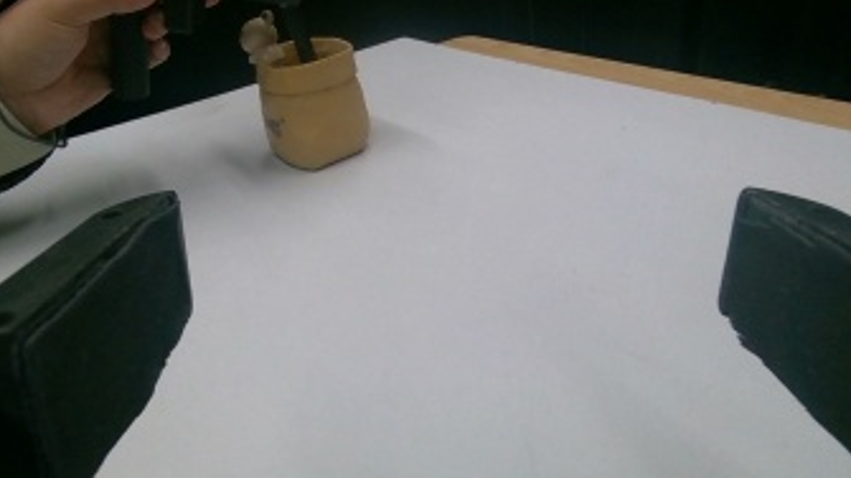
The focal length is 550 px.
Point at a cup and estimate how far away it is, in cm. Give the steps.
Location: (316, 115)
Endpoints: (303, 62), (326, 166)
Size in the image = sqrt((326 - 303)**2 + (166 - 62)**2) = 107 px
Physical size ~ 7.6 cm
Distance from the camera = focal length * physical size / size in the image = 550 * 7.6 / 107 = 39.1 cm
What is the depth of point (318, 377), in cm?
22.7
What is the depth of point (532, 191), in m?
0.335
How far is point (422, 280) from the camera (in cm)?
27.4
